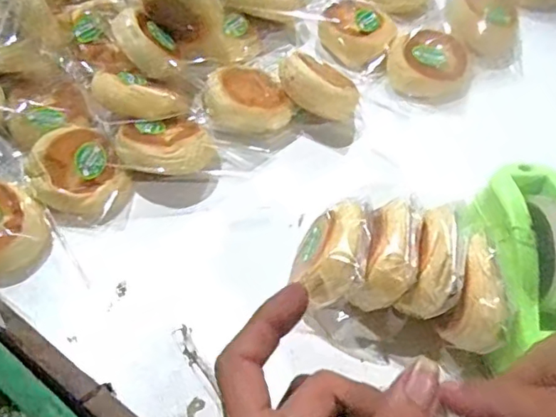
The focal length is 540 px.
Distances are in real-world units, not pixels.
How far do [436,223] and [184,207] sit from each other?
24.3cm

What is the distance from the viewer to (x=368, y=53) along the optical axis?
0.646 metres

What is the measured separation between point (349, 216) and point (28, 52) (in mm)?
379

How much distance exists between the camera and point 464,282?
1.369ft

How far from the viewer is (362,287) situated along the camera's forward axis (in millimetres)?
418

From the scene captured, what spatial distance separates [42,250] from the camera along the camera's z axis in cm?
48.4

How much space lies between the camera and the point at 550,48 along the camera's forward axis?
0.698m

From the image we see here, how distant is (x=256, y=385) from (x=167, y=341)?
27.1 cm

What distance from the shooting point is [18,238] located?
47.4cm

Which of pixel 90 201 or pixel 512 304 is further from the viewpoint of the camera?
pixel 90 201

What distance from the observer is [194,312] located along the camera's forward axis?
1.551 ft

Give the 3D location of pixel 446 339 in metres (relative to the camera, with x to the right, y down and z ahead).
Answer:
(0.136, 0.106, 0.441)

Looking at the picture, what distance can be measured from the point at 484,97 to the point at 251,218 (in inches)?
12.72

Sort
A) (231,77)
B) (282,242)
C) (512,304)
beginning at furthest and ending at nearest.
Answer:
1. (231,77)
2. (282,242)
3. (512,304)

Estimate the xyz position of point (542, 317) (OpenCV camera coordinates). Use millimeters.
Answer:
(195, 80, 407)

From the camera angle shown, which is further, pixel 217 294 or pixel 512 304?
pixel 217 294

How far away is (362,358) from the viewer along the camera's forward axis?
461mm

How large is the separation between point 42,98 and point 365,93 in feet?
1.188

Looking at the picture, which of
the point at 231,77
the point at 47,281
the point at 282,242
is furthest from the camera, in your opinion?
the point at 231,77

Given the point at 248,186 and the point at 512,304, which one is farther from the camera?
the point at 248,186

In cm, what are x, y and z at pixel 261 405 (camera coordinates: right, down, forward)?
(-0.6, 7.3, 19.8)

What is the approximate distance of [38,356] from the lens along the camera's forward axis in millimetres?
434

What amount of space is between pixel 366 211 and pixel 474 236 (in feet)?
0.283
